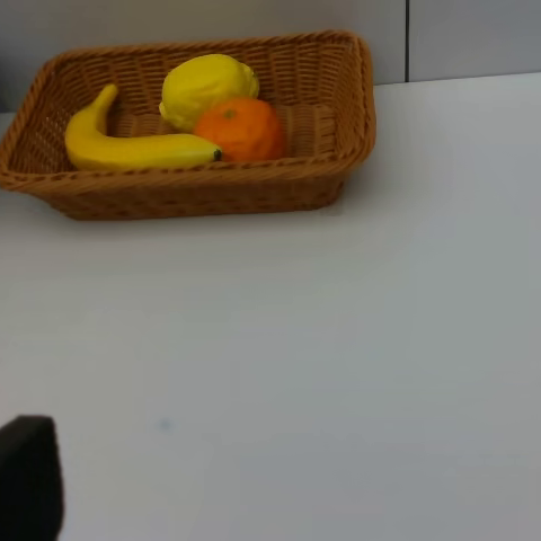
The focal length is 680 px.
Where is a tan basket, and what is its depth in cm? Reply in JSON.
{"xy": [316, 76], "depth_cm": 63.3}
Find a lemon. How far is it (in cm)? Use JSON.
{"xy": [205, 81], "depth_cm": 56.6}
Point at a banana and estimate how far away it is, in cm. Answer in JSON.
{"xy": [95, 151], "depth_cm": 55.1}
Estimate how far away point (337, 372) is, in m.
0.452
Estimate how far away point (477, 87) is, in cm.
65.7
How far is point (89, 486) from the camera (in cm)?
41.5
